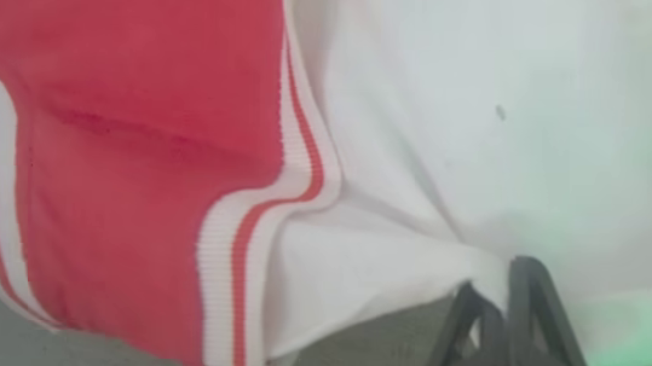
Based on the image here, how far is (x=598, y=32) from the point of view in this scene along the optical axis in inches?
4.31

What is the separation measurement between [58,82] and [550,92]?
0.15 meters

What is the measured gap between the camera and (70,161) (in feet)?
0.60

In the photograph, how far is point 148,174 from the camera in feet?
0.55

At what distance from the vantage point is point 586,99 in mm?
108

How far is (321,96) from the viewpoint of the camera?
15.3cm

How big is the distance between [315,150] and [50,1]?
0.12 metres

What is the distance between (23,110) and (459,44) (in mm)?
136

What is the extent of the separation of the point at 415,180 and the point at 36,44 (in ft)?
0.47

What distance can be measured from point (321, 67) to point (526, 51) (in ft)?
0.18

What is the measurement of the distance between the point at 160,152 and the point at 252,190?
3.7cm

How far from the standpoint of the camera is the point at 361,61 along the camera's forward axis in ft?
0.49

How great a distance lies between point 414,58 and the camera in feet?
0.46

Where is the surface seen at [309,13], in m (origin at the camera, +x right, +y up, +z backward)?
(-0.004, 0.043, -0.157)

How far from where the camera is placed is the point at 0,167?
0.20 meters

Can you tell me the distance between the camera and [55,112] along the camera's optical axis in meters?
0.20

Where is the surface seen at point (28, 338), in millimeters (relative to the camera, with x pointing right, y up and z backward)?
(-107, -58, -257)

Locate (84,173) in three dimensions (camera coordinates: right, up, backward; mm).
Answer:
(-62, 3, -179)

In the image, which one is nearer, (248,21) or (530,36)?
(530,36)
